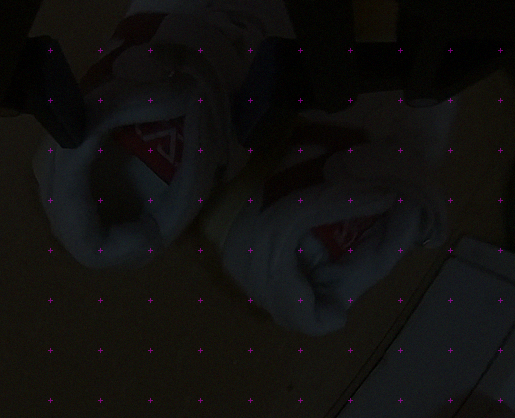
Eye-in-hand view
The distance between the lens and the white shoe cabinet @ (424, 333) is 28.4 centimeters.
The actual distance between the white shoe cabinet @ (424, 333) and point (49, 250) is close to 21.5 centimeters.
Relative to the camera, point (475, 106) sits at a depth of 28.7 centimeters.
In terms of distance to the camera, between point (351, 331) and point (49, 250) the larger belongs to point (351, 331).
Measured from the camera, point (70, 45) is 17.8 centimeters away.
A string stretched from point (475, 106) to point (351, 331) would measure 15.5 centimeters.
